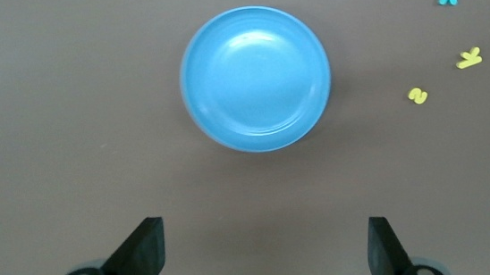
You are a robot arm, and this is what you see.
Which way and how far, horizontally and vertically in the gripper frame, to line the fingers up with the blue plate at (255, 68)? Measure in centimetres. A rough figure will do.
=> The gripper should go 4cm left and 7cm up.
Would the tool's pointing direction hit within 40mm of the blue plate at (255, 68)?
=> no
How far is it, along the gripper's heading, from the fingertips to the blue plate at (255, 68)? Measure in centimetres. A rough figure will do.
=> The blue plate at (255, 68): 32cm.
